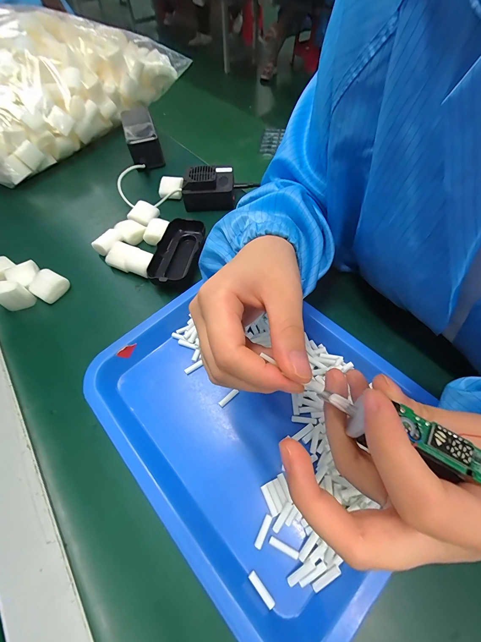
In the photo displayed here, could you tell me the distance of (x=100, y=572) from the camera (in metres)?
0.202

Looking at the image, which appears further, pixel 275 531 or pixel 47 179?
pixel 47 179

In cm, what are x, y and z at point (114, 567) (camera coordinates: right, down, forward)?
(-9.6, 18.8, 20.6)

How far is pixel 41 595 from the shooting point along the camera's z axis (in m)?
0.197

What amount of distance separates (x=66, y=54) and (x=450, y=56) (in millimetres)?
624

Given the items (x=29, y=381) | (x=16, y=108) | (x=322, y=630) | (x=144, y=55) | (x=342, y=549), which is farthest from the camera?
(x=144, y=55)

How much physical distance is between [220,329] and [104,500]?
20.9 cm

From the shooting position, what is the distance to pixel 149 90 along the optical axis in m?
0.568

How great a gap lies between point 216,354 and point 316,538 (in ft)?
0.573

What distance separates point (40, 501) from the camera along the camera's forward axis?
22.8 cm

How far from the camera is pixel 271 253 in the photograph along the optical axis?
0.566 ft

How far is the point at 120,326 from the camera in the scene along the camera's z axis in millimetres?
347

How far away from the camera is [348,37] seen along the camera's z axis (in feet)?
0.605

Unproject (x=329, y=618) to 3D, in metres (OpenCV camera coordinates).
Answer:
(0.057, 0.189, 0.172)

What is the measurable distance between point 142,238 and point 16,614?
0.384 m

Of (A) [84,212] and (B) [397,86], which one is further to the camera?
(A) [84,212]

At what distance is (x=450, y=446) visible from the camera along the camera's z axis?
10.4 centimetres

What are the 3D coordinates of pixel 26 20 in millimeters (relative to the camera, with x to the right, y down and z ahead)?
(-372, -522, 469)

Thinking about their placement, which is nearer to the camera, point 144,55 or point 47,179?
point 47,179

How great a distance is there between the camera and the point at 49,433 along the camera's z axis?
256mm

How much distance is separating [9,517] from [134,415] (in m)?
0.118

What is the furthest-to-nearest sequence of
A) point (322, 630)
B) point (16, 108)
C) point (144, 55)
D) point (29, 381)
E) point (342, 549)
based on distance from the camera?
point (144, 55), point (16, 108), point (29, 381), point (322, 630), point (342, 549)

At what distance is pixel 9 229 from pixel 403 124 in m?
0.577
